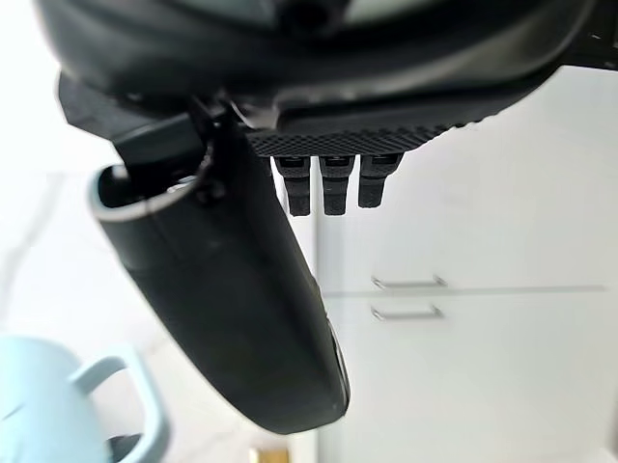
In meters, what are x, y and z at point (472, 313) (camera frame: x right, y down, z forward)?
(0.310, 0.153, 0.562)

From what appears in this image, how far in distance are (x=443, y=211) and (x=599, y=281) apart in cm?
37.9

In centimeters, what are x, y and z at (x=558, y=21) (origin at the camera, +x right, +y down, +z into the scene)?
(3.7, -3.2, 4.2)

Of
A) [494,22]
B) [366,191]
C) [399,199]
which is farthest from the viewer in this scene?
[399,199]

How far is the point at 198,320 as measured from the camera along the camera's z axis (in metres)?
0.053

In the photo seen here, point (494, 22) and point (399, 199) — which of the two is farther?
point (399, 199)

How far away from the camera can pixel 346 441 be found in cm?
58.1

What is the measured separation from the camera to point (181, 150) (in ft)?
0.166

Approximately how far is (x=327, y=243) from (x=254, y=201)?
1.485ft

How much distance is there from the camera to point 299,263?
0.212 feet

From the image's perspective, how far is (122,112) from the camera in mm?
49

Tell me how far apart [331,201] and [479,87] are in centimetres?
12.3

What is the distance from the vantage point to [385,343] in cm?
55.2

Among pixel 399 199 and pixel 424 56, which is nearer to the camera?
pixel 424 56

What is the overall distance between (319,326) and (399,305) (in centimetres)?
51.2

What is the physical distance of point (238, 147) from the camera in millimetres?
52

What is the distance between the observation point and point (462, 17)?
41mm

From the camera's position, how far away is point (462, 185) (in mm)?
514

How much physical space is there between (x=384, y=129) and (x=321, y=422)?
0.078 meters

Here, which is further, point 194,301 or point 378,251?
point 378,251

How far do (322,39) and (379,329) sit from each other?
558 mm

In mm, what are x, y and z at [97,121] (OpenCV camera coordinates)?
(-37, -20, 50)

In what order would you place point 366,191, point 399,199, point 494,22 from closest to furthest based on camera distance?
point 494,22, point 366,191, point 399,199
